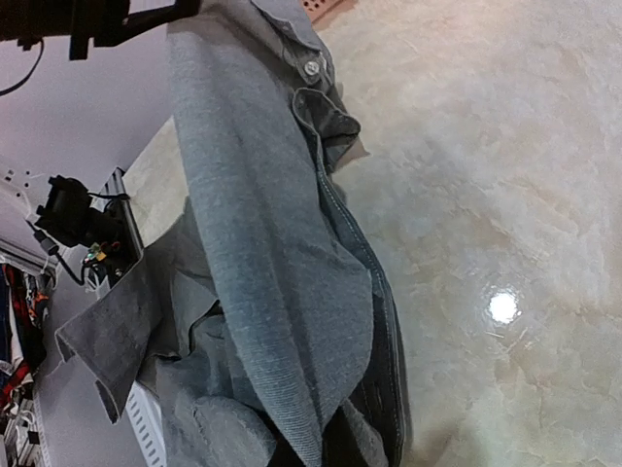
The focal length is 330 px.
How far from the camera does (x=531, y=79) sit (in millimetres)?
252

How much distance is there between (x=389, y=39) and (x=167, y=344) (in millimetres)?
451

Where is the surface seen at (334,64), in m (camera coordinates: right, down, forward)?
(0.029, -0.219, 0.396)

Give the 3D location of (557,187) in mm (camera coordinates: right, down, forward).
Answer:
(191, -35, 209)

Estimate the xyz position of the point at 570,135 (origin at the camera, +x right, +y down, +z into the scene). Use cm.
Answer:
(22.0, -8.2, 21.5)

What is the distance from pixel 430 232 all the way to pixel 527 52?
0.23 meters

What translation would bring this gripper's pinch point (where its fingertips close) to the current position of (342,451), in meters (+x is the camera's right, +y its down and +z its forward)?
(0.005, -0.005, -0.032)

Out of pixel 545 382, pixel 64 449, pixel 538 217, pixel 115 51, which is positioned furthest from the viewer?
pixel 115 51

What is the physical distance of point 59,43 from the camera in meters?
0.40

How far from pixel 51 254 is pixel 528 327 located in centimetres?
56.2

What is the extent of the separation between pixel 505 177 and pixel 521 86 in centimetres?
10.9

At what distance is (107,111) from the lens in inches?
21.13

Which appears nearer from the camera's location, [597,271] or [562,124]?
[597,271]

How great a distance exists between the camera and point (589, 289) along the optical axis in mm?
172

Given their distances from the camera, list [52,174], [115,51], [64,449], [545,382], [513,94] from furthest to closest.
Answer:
[52,174] → [115,51] → [64,449] → [513,94] → [545,382]

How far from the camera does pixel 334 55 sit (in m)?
0.41

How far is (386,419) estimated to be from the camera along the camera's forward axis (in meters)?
0.20

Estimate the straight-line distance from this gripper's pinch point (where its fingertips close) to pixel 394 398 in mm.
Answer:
140

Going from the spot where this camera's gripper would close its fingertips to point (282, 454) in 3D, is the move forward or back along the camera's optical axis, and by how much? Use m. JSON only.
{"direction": "back", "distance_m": 0.033}

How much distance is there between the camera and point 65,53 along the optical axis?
0.42 m

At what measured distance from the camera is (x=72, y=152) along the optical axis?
53.9 cm

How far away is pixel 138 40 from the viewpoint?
489 mm

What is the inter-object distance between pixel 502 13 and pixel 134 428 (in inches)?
26.61

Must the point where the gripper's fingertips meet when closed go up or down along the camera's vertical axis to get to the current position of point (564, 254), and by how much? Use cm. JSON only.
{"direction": "up", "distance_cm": 3.7}

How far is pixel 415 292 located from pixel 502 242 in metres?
0.08

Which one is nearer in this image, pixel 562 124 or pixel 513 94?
pixel 562 124

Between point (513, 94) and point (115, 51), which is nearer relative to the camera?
point (513, 94)
